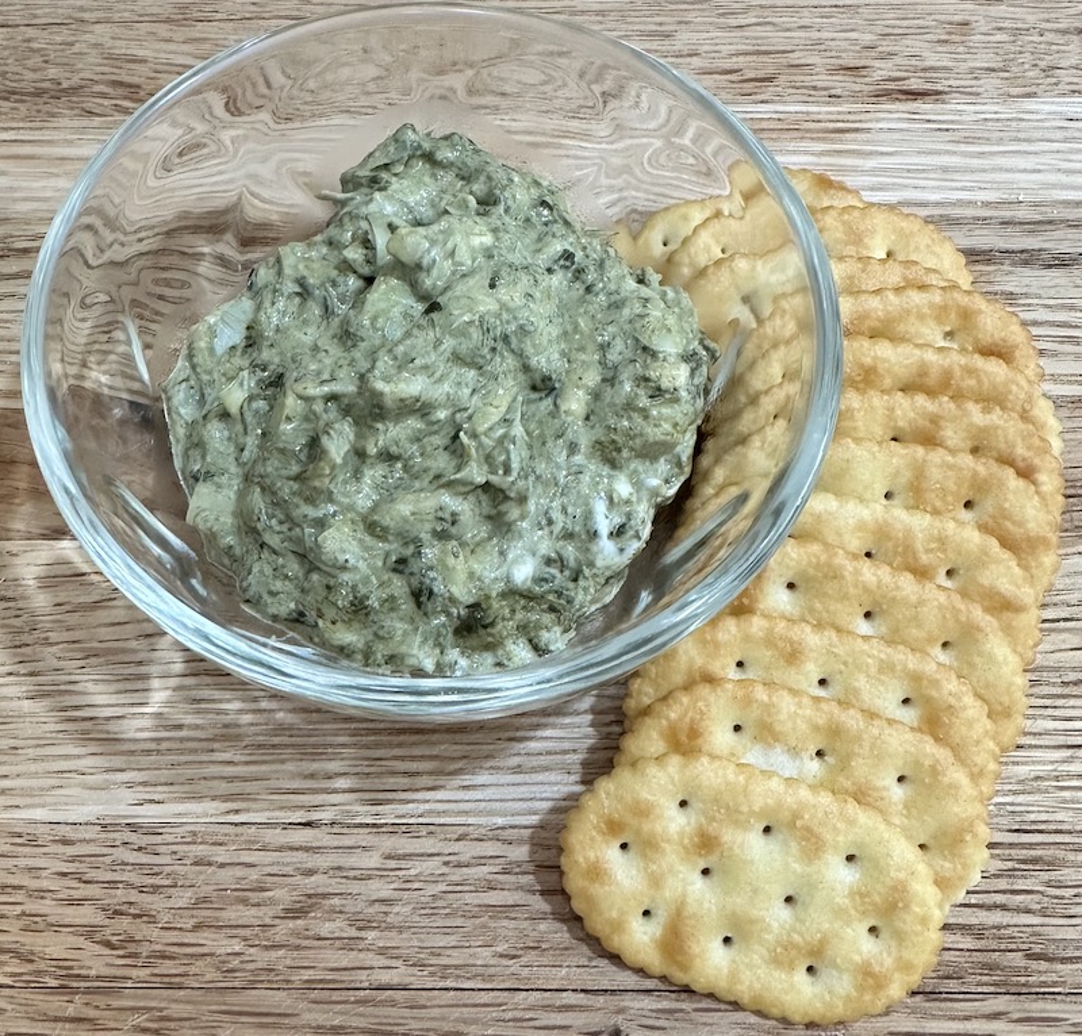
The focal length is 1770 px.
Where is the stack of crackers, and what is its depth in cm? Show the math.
Position in the image: (840, 629)
Endpoints: (772, 1015), (894, 210)
Span in pixels = √((894 - 772)² + (1015 - 210)²) = 814 px
Actual span ≈ 13.9 cm
Depth = focal length × actual span / span in pixels = 1770 × 13.9 / 814 = 30.2 cm
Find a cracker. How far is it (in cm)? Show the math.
Position in the image: (752, 887)
Endpoints: (566, 828), (936, 950)
Span in pixels = √((936 - 566)² + (950 - 828)²) = 390 px
Actual span ≈ 6.5 cm
Depth = focal length × actual span / span in pixels = 1770 × 6.5 / 390 = 29.5 cm
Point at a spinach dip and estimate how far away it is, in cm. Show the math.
Position in the image: (436, 418)
Endpoints: (249, 601), (610, 248)
Span in pixels = √((610 - 249)² + (601 - 248)²) = 505 px
Actual span ≈ 7.9 cm
Depth = focal length × actual span / span in pixels = 1770 × 7.9 / 505 = 27.7 cm
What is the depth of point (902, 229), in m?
0.333
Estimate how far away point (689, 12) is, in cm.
36.8
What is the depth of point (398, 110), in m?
0.326
